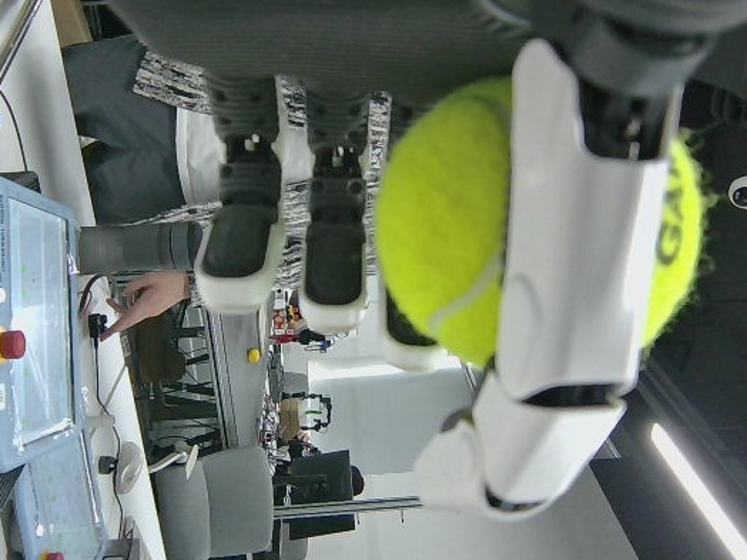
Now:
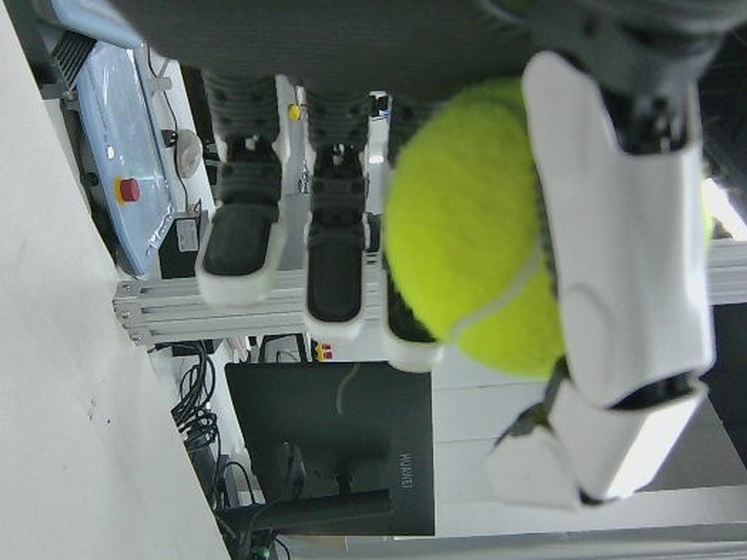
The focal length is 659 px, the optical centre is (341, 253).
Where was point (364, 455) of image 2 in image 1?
out of view
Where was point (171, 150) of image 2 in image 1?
[111, 472]
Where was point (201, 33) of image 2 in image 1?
on the gripper
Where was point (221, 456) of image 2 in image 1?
out of view
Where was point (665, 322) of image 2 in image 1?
moved
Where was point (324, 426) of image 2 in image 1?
out of view
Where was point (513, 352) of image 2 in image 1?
moved
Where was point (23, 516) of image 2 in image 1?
out of view
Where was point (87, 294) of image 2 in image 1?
out of view
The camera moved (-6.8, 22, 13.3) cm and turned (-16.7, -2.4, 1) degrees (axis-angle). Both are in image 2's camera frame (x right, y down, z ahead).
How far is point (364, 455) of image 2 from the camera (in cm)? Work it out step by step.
Match in image 1: out of view, so can't triangulate
Depth by eye ≈ 112.6 cm
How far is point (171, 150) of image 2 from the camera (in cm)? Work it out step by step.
Match in image 1: (111, 472)
Lens distortion: small
Without the rotation = (111, 472) rotated by (16.7, 2.4, -1) degrees = (154, 274)
Parallax in y = 274 - 150 = 124 px
Pixels from centre = 274 - 253 = 21 px
Depth = (focal length × move down - pixels from centre × move ahead) / parallax = (659 × 22 - 21 × 13.3) / 124 = (14498 - 279.3) / 124 = 14218.7 / 124 = 114.7 cm
